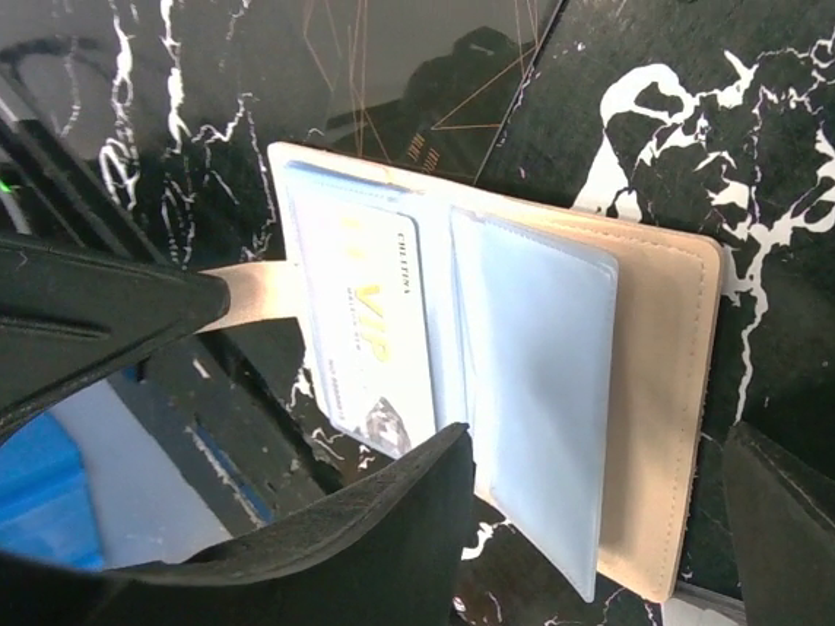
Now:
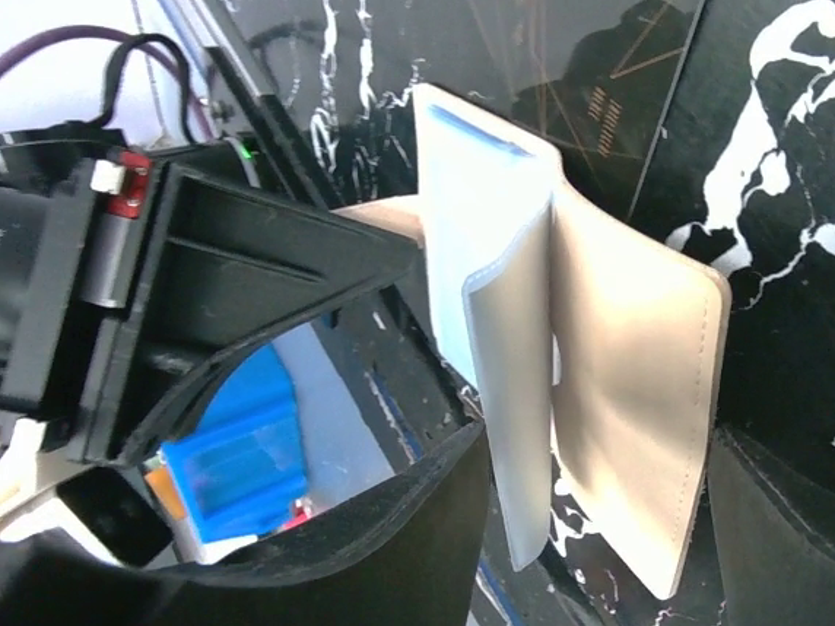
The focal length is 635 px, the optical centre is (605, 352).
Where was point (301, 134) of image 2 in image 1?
[81, 166]
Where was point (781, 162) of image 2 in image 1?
[633, 199]
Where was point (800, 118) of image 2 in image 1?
[647, 162]
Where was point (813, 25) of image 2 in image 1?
[653, 84]
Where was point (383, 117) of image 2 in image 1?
[200, 151]
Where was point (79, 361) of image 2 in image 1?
out of view
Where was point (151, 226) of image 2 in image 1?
out of view
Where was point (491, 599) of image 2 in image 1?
out of view
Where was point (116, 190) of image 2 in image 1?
out of view
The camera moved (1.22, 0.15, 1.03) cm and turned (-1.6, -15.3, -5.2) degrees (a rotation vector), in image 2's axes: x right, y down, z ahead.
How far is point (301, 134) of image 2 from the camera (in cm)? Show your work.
Match in image 1: (81, 166)
Lens distortion: small
Corrected for the turn = (81, 166) rotated by (1.6, 15.3, 5.2) degrees = (332, 143)
Shift in x = 332 - 301 = 31 px
Pixels from centre = 332 - 605 = -273 px
Depth = (focal length * move right - pixels from centre * move ahead) / shift = (635 * 1.22 - (-273) * 1.03) / 31 = (774.7 - (-281.19)) / 31 = 1055.89 / 31 = 34.1 cm
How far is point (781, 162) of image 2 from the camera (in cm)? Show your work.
Match in image 1: (633, 199)
Lens distortion: small
Corrected for the turn = (633, 199) rotated by (1.6, 15.3, 5.2) degrees = (826, 183)
Shift in x = 826 - 781 = 45 px
Pixels from centre = 826 - 605 = 221 px
Depth = (focal length * move right - pixels from centre * move ahead) / shift = (635 * 1.22 - 221 * 1.03) / 45 = (774.7 - 227.63) / 45 = 547.07 / 45 = 12.2 cm
